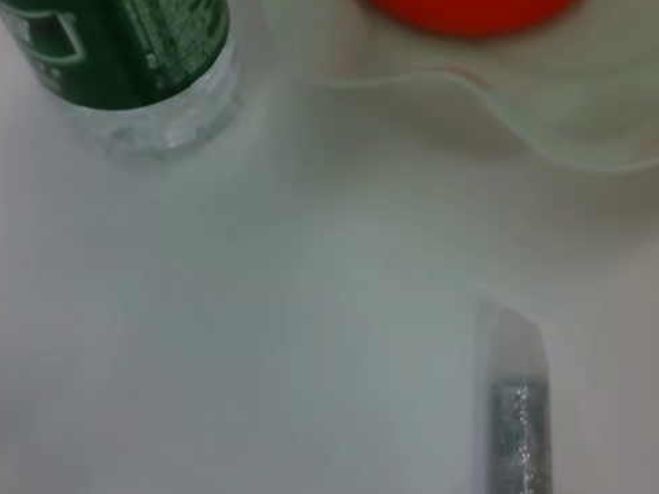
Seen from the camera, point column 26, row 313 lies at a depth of 23.5 cm.
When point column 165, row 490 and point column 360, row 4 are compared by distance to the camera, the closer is point column 165, row 490.
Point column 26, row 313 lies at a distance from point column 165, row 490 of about 6.7 cm.
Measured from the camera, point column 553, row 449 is 20.7 cm away.
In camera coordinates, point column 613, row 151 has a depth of 19.0 cm.
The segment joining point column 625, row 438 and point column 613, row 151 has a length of 7.2 cm.
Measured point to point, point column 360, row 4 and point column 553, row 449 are 14.3 cm apart.
